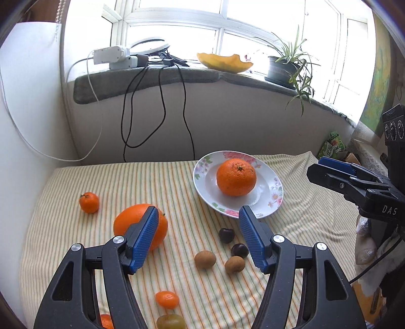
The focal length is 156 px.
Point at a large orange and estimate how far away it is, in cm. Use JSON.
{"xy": [236, 180], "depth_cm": 25.1}
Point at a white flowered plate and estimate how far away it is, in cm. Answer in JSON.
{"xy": [270, 196], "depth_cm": 27.4}
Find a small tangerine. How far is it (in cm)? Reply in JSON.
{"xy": [88, 201], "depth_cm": 20.6}
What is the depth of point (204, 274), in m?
0.17
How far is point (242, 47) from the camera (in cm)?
94.4
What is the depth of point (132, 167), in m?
0.32
